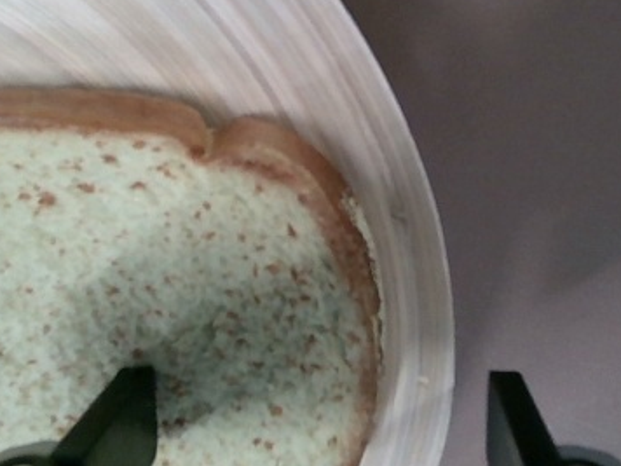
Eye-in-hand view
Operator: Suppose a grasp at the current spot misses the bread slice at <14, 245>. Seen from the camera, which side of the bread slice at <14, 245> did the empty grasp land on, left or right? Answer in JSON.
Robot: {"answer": "right"}
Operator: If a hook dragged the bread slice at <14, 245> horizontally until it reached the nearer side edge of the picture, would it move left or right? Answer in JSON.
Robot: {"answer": "left"}
